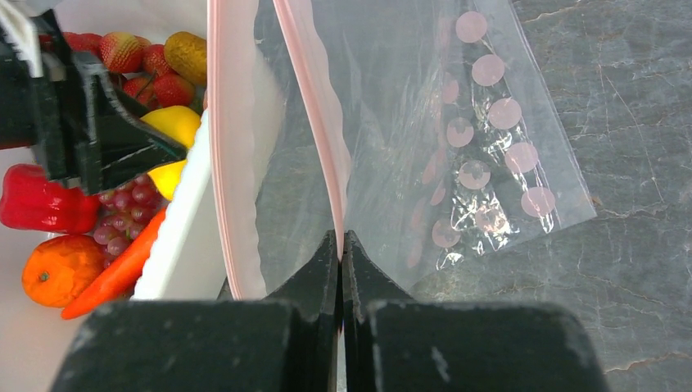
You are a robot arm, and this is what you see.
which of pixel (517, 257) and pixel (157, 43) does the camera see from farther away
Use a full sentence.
Of pixel (517, 257) and pixel (157, 43), the one with the larger depth is pixel (157, 43).
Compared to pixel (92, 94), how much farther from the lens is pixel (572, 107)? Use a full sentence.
The depth gap between pixel (92, 94) and the farther pixel (572, 107) is 9.9 centimeters.
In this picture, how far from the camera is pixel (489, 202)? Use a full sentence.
Pixel (489, 202) lies at roughly 31.3 centimeters from the camera.
